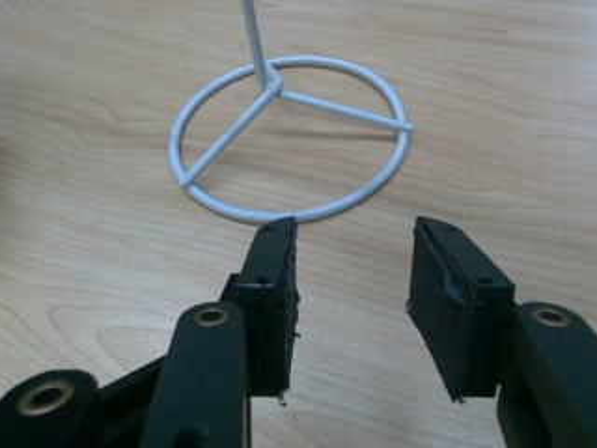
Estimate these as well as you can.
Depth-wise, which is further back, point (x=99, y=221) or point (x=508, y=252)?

Between point (x=99, y=221) and point (x=508, y=252), the greater distance from the camera belongs to point (x=99, y=221).

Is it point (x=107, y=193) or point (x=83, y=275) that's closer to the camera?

Of point (x=107, y=193) and point (x=83, y=275), the one in front from the camera's view is point (x=83, y=275).

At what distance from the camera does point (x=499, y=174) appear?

Point (x=499, y=174) is at a depth of 19.7 centimetres.

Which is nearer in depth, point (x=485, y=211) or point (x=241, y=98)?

Of the two, point (x=485, y=211) and point (x=241, y=98), the one nearest the camera is point (x=485, y=211).

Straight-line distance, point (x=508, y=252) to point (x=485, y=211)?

distance from point (x=508, y=252) to point (x=485, y=211) is roughly 2.3 centimetres

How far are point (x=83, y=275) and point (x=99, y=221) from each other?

Point (x=83, y=275) and point (x=99, y=221) sit about 3.1 centimetres from each other.

